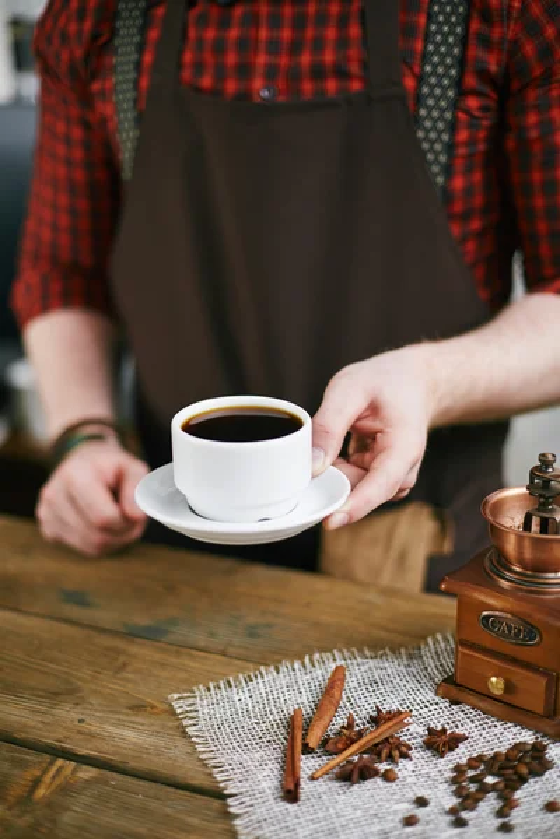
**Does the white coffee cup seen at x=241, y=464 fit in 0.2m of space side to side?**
Yes

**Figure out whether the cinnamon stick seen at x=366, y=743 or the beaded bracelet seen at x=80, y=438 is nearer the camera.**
The cinnamon stick

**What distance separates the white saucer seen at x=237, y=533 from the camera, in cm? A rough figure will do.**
85cm

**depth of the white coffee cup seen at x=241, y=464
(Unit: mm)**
857mm

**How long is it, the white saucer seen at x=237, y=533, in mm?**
132mm

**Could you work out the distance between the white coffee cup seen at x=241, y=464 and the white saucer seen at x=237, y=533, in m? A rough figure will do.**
0.04m

